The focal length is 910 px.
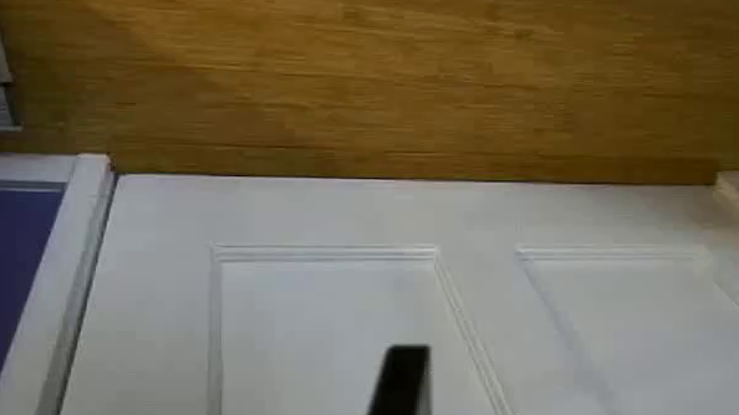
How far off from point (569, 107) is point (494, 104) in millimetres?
66

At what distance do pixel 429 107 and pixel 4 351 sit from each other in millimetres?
379

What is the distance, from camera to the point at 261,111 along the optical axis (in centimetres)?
74.1

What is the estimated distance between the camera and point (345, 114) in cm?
75.1

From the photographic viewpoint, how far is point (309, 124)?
751mm

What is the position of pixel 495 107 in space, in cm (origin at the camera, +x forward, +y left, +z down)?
(76.5, -10.6, -8.4)

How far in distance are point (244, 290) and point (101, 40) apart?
0.226 metres

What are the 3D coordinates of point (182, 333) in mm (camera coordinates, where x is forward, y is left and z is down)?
(552, 108, 75)

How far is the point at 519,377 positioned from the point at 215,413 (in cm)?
17.8

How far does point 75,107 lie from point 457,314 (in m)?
0.330

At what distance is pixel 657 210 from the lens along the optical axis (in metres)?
0.778

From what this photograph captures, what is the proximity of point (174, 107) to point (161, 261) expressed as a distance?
0.496 feet

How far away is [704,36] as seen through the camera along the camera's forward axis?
765 millimetres

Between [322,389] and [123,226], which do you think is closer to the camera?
[322,389]

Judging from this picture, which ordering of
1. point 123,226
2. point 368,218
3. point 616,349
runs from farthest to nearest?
point 368,218, point 123,226, point 616,349

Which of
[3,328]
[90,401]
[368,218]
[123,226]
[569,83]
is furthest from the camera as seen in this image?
[569,83]

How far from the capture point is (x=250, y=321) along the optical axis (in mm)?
572

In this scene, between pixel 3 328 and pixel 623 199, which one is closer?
pixel 3 328

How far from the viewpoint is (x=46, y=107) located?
2.353 feet

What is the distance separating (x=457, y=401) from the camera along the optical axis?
51.2 cm

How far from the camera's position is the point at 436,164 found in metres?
0.781

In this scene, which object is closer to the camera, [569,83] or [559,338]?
[559,338]

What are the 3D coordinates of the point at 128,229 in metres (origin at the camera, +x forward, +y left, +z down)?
(0.667, 0.165, 0.017)
